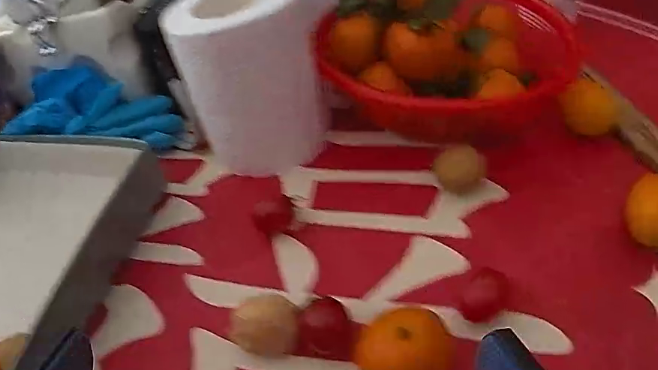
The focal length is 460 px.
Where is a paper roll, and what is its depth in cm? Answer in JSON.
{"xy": [237, 37], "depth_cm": 21.1}
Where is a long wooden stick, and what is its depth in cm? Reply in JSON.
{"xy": [637, 128], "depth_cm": 21.8}
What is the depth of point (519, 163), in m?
0.234
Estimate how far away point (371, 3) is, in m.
0.255
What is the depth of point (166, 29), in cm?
22.3
